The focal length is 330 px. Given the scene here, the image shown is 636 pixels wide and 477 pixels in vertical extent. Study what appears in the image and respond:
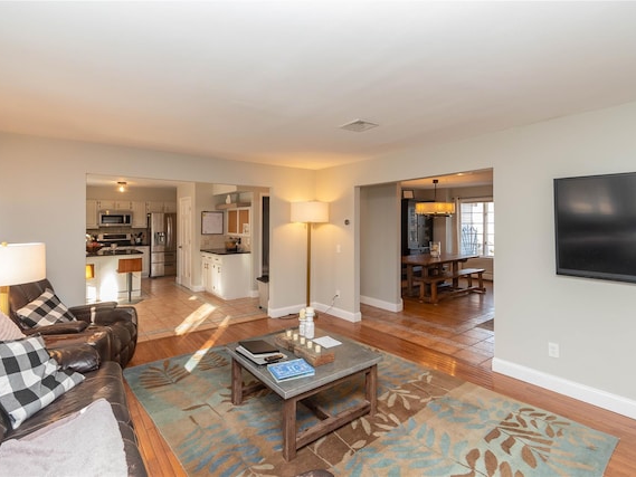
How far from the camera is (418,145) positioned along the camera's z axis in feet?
13.0

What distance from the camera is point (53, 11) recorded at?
4.87 ft

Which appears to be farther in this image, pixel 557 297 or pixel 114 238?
pixel 114 238

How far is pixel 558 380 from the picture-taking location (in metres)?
2.96

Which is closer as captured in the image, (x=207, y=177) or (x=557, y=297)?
(x=557, y=297)

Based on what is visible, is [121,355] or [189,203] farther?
[189,203]

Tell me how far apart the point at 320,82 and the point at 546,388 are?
10.7 feet

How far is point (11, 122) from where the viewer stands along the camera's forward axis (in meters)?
3.03

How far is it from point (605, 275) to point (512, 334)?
0.97 meters

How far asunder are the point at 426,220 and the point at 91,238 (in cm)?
851

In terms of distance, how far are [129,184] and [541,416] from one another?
346 inches

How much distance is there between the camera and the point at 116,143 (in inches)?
149

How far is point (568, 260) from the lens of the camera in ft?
9.41

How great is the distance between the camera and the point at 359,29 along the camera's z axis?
5.34 feet

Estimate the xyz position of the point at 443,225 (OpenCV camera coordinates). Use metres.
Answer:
(3.49, -0.37, 9.25)

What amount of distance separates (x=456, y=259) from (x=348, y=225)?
9.38 feet

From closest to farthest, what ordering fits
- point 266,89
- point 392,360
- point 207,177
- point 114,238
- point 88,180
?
point 266,89 < point 392,360 < point 207,177 < point 88,180 < point 114,238

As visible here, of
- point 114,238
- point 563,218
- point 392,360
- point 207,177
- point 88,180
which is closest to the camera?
point 563,218

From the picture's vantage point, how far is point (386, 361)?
3559 millimetres

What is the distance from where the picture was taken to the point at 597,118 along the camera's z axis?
8.97ft

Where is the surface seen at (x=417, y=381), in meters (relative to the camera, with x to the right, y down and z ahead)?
(0.93, 1.34, 3.10)

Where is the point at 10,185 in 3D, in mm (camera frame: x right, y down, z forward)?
(-3129, -535, 3350)

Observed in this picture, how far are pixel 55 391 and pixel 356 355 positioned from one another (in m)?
1.93
